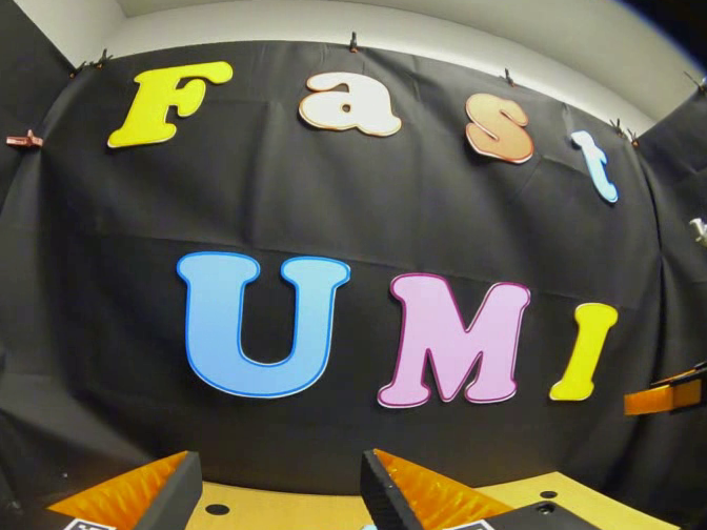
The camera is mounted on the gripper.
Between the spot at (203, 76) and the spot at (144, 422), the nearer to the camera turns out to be the spot at (144, 422).
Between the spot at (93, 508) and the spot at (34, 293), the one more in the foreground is the spot at (93, 508).
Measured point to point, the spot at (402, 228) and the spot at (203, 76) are 66.5 centimeters apart.
